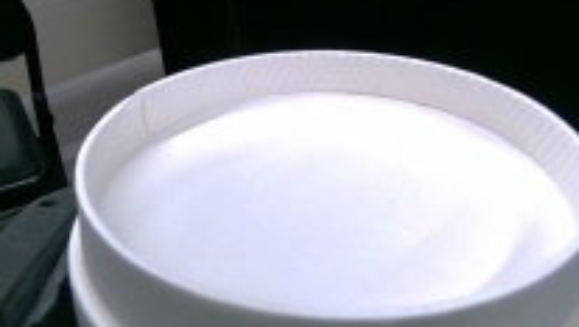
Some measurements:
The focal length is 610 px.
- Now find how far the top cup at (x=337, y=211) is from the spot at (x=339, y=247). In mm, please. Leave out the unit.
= 7
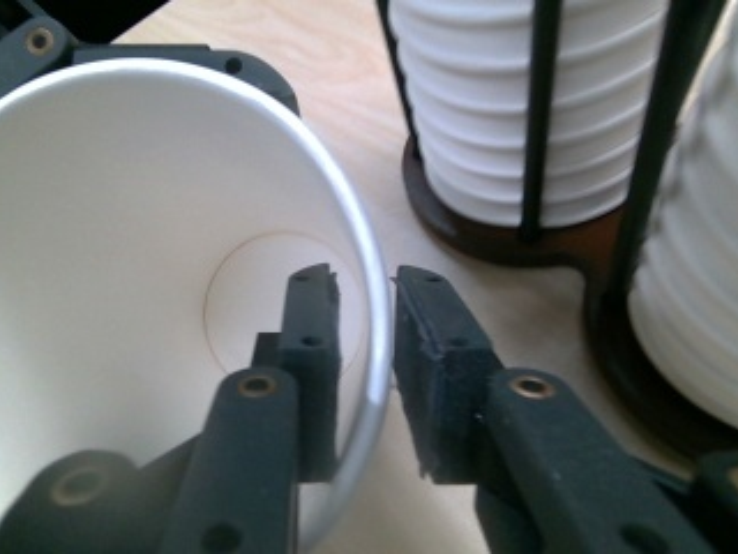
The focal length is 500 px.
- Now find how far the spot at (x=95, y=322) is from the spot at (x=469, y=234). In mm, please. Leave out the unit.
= 138
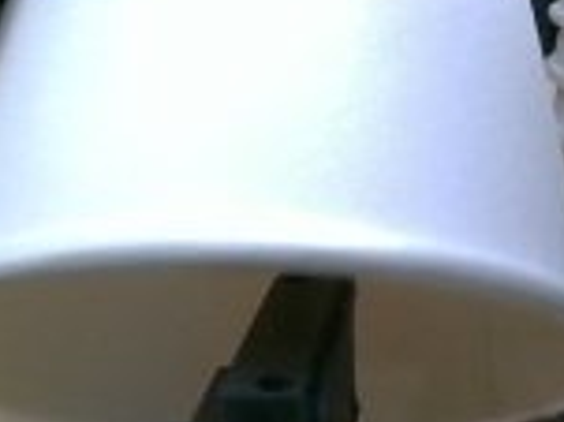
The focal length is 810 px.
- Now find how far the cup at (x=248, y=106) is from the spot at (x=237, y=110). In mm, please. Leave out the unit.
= 1
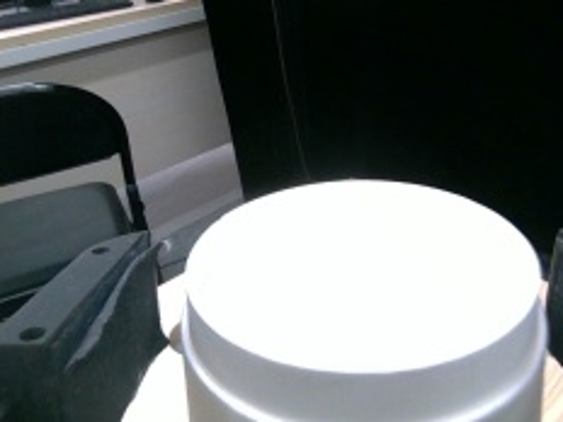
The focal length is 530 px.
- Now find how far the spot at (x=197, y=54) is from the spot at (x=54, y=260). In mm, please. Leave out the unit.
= 903
